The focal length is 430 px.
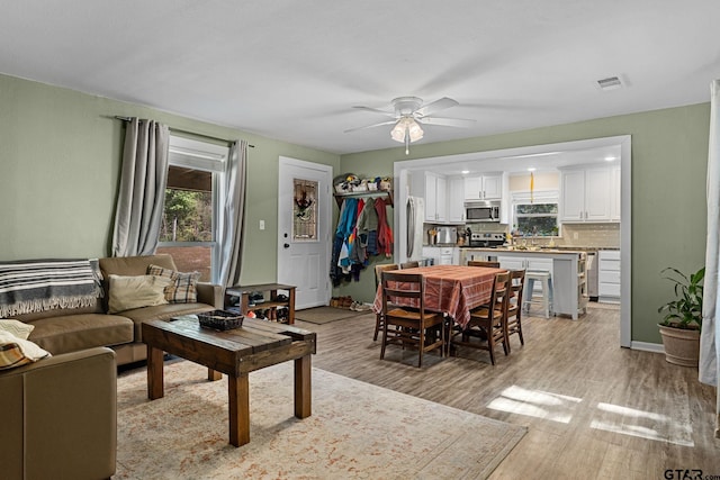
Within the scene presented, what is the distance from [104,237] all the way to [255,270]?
185 cm

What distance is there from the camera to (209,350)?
2.35 m

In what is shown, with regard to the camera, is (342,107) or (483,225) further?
(483,225)

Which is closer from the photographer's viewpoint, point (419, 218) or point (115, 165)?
point (115, 165)

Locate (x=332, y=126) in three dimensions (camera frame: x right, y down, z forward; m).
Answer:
(-0.33, -1.35, 5.06)

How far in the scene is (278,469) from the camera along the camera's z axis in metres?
2.03

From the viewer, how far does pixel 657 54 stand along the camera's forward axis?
2.99 meters

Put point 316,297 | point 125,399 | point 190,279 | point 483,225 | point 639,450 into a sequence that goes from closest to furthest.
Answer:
point 639,450 → point 125,399 → point 190,279 → point 316,297 → point 483,225

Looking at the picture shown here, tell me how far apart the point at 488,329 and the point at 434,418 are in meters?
1.35

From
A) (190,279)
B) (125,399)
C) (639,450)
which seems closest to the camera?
(639,450)

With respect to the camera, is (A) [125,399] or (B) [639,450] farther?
(A) [125,399]

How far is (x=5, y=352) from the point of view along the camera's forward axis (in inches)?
61.7

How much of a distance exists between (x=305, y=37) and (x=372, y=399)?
8.05 feet

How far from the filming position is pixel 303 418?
258 centimetres

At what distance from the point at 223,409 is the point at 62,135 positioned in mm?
2935

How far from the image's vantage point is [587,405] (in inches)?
112

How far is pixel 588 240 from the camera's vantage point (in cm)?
777

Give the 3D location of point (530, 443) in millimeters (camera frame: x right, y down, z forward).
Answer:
(926, 1107, 2320)

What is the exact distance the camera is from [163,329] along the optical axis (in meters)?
2.68

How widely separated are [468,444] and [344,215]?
4.59 metres

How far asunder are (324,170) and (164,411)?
4492 mm

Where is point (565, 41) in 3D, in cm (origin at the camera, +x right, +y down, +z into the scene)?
(134, -130, 279)

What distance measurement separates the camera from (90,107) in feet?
13.1
